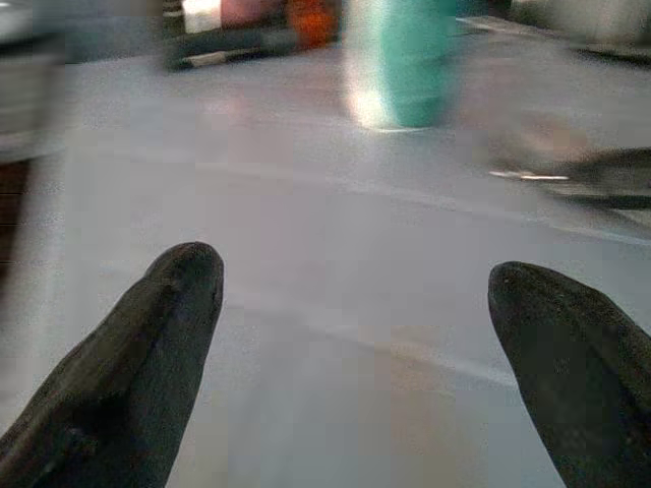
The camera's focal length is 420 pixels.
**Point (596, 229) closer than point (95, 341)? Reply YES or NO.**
NO

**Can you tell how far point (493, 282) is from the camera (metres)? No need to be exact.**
0.10 m

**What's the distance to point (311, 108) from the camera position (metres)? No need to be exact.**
0.32 m

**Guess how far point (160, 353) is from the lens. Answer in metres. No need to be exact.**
0.07 m

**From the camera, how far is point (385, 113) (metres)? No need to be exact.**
0.30 m

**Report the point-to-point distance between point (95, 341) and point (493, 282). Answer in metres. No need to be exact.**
0.08 m

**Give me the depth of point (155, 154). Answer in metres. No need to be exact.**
0.27 m

